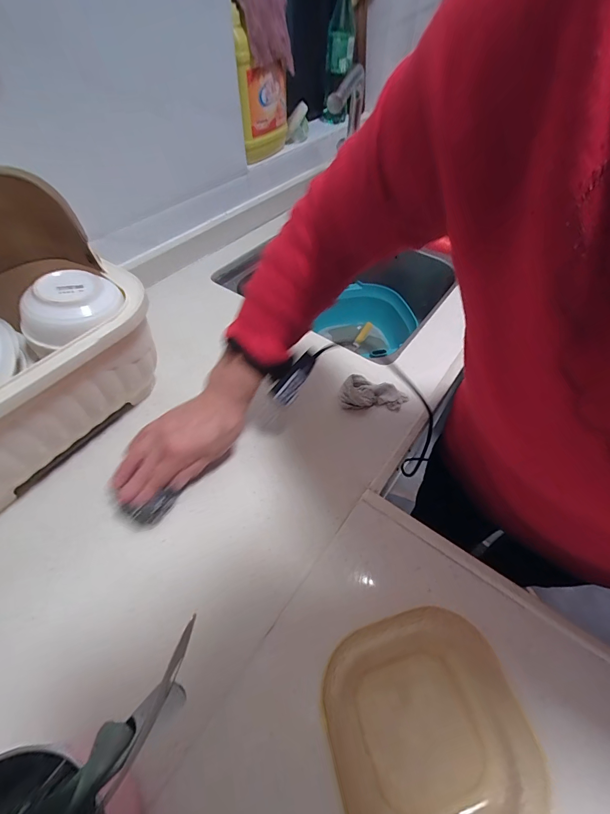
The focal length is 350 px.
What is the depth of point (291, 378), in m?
0.393
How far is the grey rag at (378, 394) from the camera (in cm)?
48.4
